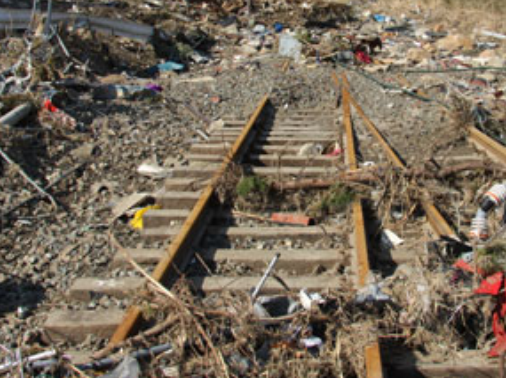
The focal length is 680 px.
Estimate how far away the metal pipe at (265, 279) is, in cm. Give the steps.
Endpoints: (280, 253), (251, 298)
Actual span ≈ 33.2 cm
Span in pixels = √((280 − 251)² + (298 − 253)²) = 54 px
Depth = focal length × actual span / span in pixels = 680 × 33.2 / 54 = 418.1 cm
